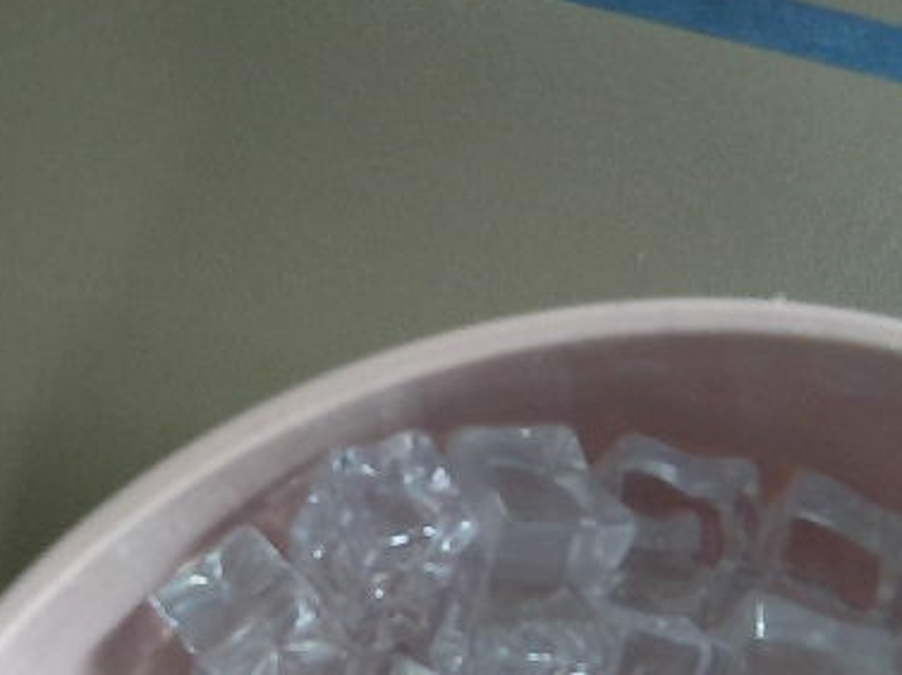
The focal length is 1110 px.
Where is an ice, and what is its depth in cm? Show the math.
Location: (690, 501)
Opposite edges: (649, 612), (686, 454)
Apparent span = sqrt((686 - 649)**2 + (612 - 454)**2) = 162 px
Real span ~ 2.5 cm
Depth = focal length * real span / apparent span = 1110 * 2.5 / 162 = 17.1 cm
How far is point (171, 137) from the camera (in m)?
0.205
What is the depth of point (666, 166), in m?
0.209
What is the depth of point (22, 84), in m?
0.203
